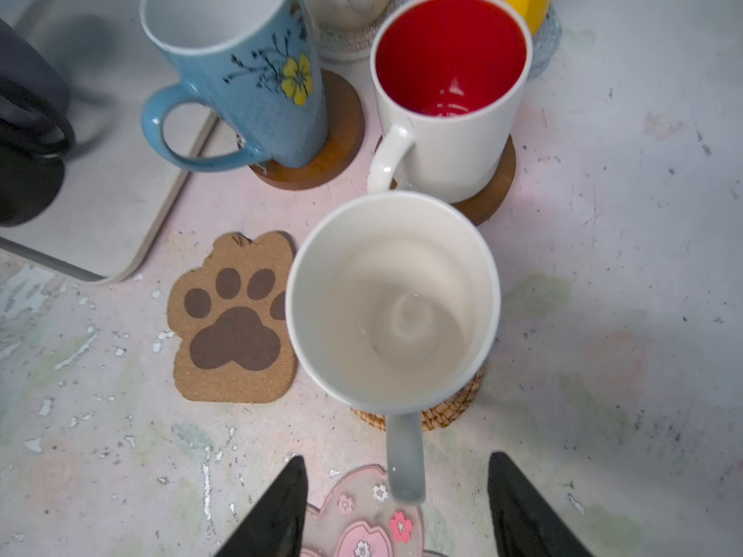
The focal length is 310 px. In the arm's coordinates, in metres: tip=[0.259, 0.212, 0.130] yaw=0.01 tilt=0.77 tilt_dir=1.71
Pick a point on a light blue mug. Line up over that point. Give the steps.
Light blue mug: pixel (239, 51)
Where the gripper would land: (398, 456)
Offset right in the image ≈ -0.076 m
Offset up in the image ≈ 0.172 m
Image right, in the arm's axes = (cos(yaw), sin(yaw)) = (cos(0.01), sin(0.01)) = (1.000, 0.010)
Image up, in the arm's axes = (-sin(yaw), cos(yaw)) = (-0.010, 1.000)
Move = offset right × image right + offset up × image up = -0.076 × (1.000, 0.010) + 0.172 × (-0.010, 1.000) = (-0.078, 0.171) m
Target = tip + move = (0.259, 0.212) + (-0.078, 0.171) = (0.181, 0.383) m
Distance to move = √((-0.078)² + 0.171²) = 0.188 m
Lined up already (within 0.02 m)? 0.188 ≥ 0.02, so no
